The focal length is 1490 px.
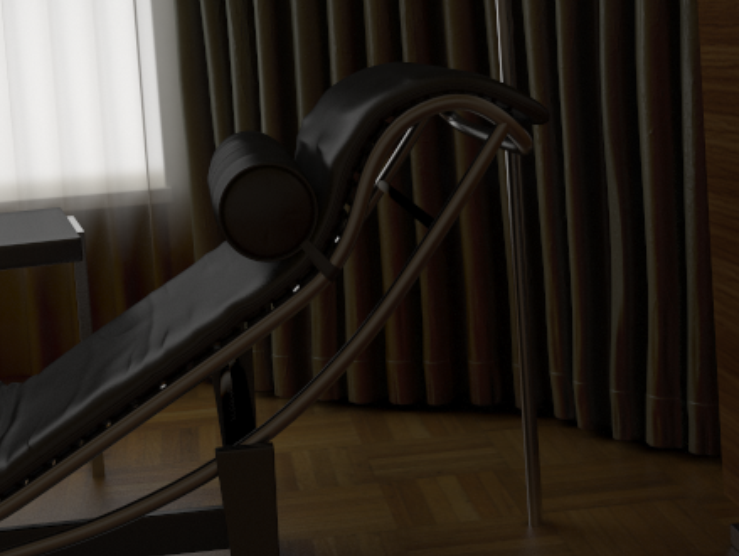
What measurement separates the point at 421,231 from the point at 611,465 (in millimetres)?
673

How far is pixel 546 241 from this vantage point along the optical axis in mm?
3064

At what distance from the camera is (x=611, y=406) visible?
2954 mm

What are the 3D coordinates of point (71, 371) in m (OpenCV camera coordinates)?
(-0.45, 0.14, 2.27)

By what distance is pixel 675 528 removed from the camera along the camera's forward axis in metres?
2.52

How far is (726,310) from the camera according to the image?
230cm

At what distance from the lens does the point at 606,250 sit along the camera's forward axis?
9.87ft

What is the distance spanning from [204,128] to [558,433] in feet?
3.76

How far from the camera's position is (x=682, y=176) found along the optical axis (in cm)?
283

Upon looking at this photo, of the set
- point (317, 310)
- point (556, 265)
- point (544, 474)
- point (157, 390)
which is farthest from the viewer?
point (317, 310)

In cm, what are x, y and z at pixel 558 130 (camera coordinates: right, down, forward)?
(38, -30, 302)

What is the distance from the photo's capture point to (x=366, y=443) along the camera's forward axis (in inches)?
123

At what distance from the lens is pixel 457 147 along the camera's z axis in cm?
317

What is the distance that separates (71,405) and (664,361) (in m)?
1.29

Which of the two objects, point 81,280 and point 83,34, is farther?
point 83,34

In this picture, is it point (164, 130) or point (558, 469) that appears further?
point (164, 130)

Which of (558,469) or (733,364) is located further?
(558,469)

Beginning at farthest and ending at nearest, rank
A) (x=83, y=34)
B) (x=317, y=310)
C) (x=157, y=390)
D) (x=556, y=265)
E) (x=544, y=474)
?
(x=83, y=34) → (x=317, y=310) → (x=556, y=265) → (x=544, y=474) → (x=157, y=390)

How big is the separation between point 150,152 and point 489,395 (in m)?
1.05

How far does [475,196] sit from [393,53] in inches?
14.1

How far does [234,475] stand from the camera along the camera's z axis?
1926 mm

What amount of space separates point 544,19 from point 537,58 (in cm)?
8

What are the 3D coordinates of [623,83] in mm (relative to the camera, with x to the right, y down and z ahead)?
(488, -373, 2842)
